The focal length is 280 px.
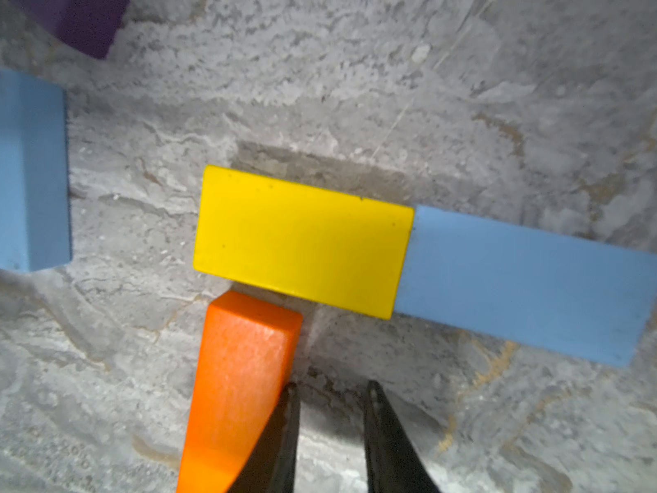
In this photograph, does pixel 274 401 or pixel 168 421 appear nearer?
pixel 274 401

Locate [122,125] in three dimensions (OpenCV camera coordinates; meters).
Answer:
(-0.070, -0.038, 0.095)

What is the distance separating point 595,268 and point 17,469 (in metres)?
0.233

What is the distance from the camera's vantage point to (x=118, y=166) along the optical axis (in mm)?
97

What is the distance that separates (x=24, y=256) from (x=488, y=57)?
0.513 ft

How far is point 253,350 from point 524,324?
0.074 metres

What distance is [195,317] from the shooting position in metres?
0.102

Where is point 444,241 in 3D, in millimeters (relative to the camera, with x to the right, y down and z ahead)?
(29, -1, 69)

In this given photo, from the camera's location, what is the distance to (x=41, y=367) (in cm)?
11.5

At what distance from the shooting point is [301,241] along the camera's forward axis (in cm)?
7.4

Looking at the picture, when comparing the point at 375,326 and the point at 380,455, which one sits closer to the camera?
the point at 380,455

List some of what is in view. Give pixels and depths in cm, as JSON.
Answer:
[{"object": "light blue block", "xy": [524, 286], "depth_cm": 6.7}, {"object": "yellow block", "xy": [302, 243], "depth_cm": 7.4}, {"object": "orange block", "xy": [237, 383], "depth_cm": 8.6}]

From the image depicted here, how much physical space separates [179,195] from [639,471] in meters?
0.169

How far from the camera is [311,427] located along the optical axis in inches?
3.97

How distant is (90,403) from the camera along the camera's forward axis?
0.115 metres

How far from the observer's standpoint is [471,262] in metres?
0.068

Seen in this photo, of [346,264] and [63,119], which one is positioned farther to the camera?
[63,119]

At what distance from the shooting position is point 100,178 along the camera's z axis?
0.325 ft
